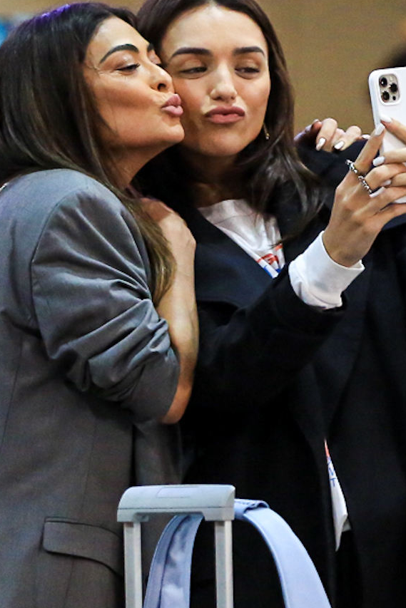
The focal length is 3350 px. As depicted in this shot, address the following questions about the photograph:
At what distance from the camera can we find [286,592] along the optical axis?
13.4 ft

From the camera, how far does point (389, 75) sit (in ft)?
15.2

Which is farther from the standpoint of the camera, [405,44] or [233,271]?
[405,44]

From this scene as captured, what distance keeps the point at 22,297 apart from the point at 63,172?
195 mm

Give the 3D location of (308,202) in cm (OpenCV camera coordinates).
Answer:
(16, -15, 507)

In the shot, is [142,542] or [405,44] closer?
[142,542]

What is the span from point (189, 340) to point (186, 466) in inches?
12.8

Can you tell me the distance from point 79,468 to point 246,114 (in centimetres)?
73

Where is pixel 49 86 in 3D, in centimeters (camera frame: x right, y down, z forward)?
(-22, -31, 484)

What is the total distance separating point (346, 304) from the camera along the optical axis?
15.9 feet

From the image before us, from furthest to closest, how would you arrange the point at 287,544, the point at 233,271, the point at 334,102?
the point at 334,102 → the point at 233,271 → the point at 287,544

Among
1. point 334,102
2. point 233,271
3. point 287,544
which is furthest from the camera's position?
point 334,102

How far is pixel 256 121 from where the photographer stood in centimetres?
508

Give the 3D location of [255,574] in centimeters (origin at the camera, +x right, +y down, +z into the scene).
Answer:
(7, 38, 475)

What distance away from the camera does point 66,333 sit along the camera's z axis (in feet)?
14.7

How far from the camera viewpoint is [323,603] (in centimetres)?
412

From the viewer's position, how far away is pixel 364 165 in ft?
14.6

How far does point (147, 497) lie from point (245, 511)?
0.13 metres

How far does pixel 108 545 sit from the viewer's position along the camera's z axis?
4546 mm

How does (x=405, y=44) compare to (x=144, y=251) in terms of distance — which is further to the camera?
(x=405, y=44)

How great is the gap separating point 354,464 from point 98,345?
55cm

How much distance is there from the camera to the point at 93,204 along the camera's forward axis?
4.58 meters

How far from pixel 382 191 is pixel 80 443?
56cm
